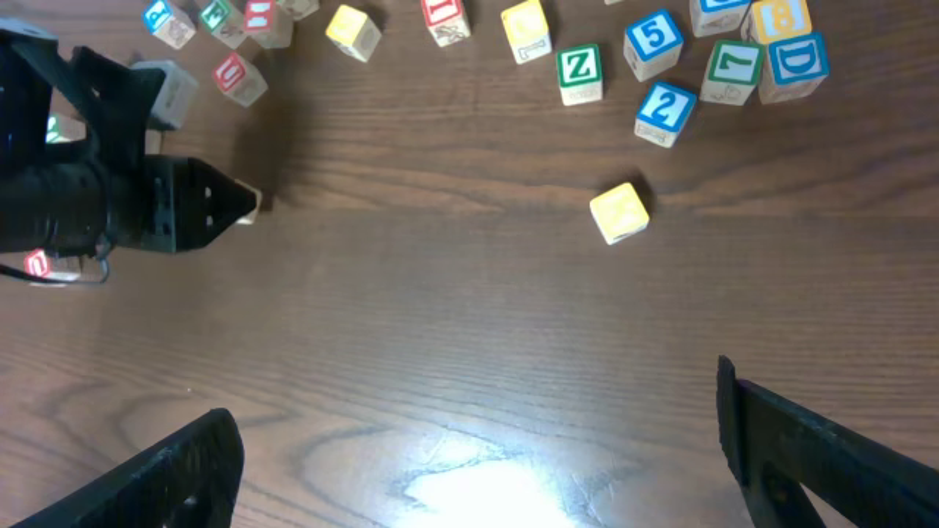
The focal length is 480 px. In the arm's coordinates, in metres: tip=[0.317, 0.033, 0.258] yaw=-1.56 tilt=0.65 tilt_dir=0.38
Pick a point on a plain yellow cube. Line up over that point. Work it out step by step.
Plain yellow cube: pixel (621, 214)
Going straight down, the gripper lands at: (563, 367)
Gap right in the image ≈ 0.044 m
Gap up in the image ≈ 0.105 m
Image right, in the arm's axes = (cos(yaw), sin(yaw)) = (cos(-1.56), sin(-1.56)) = (0.011, -1.000)
Image up, in the arm's axes = (-sin(yaw), cos(yaw)) = (1.000, 0.011)
Move = gap right * image right + gap up * image up = 0.044 * (0.011, -1.000) + 0.105 * (1.000, 0.011) = (0.105, -0.043) m
Target = tip + move = (0.317, 0.033) + (0.105, -0.043) = (0.422, -0.010) m
Length of the move = sqrt(0.105^2 + (-0.043)^2) = 0.113 m
Lined up already (within 0.02 m)? 0.113 >= 0.02, so no
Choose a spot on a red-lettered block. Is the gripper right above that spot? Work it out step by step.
Red-lettered block: pixel (242, 85)
Going straight down, the gripper lands at: (563, 367)
Gap right in the image ≈ -0.277 m
Gap up in the image ≈ 0.248 m
Image right, in the arm's axes = (cos(yaw), sin(yaw)) = (cos(-1.56), sin(-1.56)) = (0.011, -1.000)
Image up, in the arm's axes = (-sin(yaw), cos(yaw)) = (1.000, 0.011)
Move = gap right * image right + gap up * image up = -0.277 * (0.011, -1.000) + 0.248 * (1.000, 0.011) = (0.245, 0.280) m
Target = tip + move = (0.317, 0.033) + (0.245, 0.280) = (0.562, 0.313) m
Length of the move = sqrt(0.245^2 + 0.280^2) = 0.372 m
Lined up (within 0.02 m)? 0.372 >= 0.02, so no
